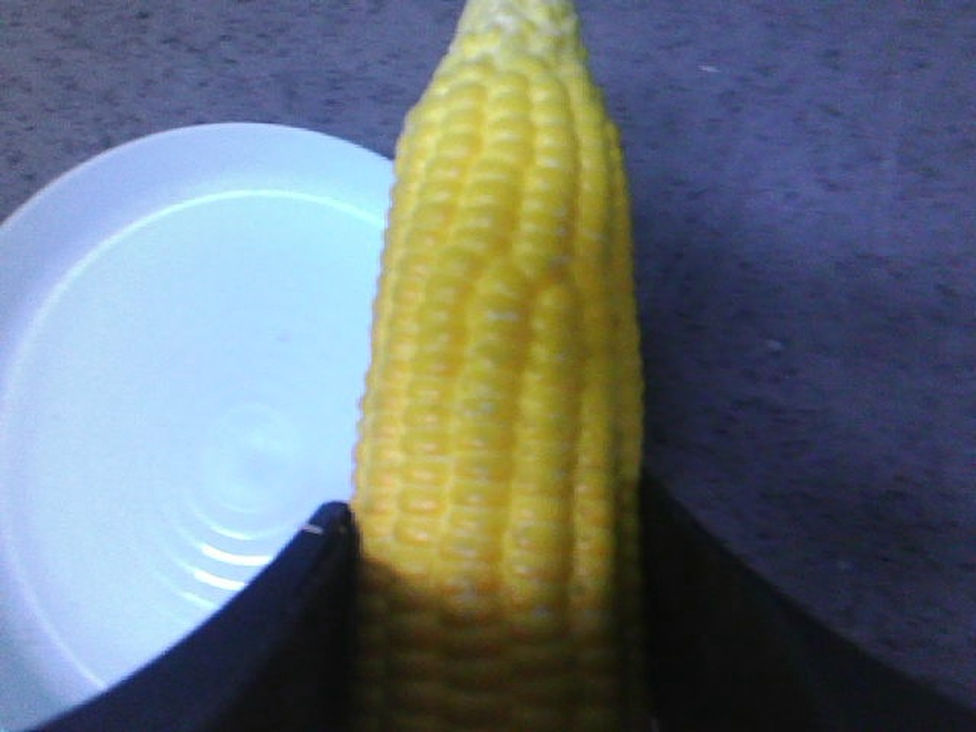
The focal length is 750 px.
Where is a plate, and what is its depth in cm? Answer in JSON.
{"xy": [188, 281], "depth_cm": 22.8}
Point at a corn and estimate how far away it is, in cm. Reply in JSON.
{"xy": [499, 446], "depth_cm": 9.6}
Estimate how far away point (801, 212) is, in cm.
21.6
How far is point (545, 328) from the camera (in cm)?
10.0
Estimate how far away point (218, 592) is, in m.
0.21
